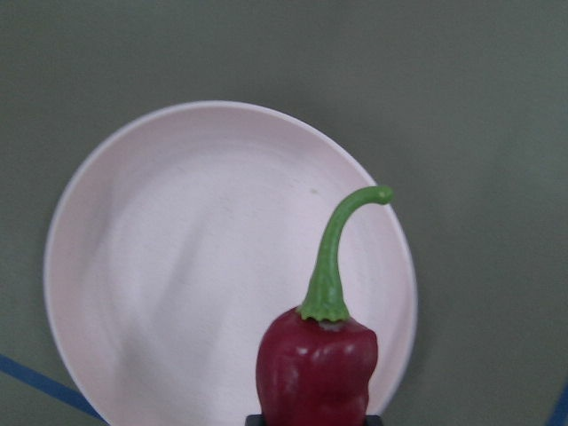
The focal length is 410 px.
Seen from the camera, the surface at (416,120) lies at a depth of 235 millimeters.
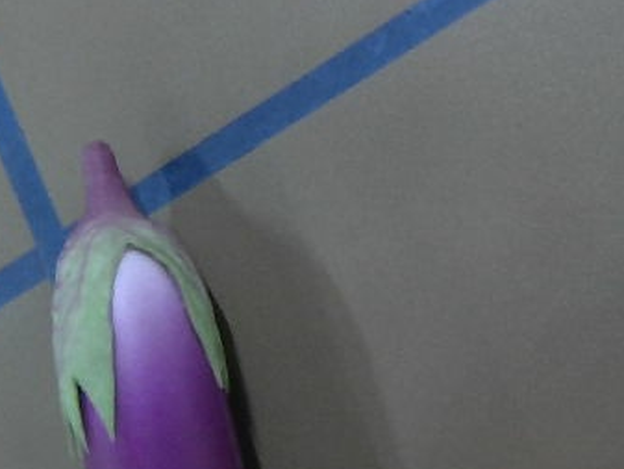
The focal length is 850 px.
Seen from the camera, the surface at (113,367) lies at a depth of 202 millimeters.
